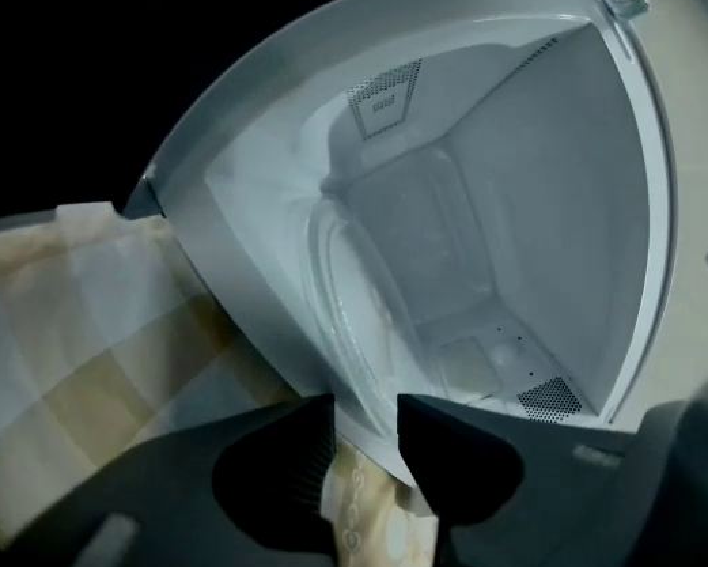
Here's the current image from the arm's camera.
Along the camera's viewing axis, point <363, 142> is 20 centimeters out.
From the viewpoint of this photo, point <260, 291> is 8 centimeters away.
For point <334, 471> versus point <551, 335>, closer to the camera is point <334, 471>.
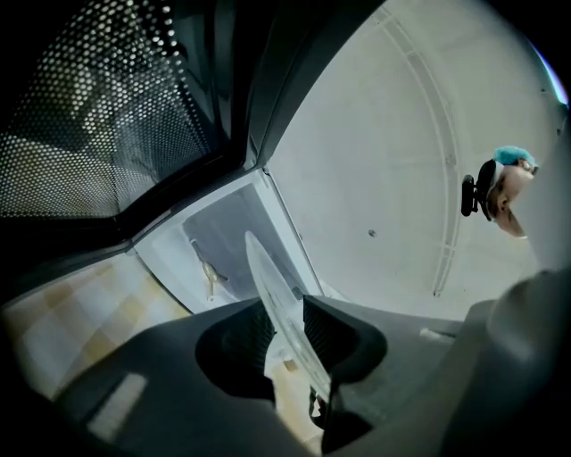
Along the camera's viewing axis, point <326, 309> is 7 centimeters out.
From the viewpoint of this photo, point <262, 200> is 20 centimeters away.
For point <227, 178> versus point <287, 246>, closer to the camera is point <227, 178>.
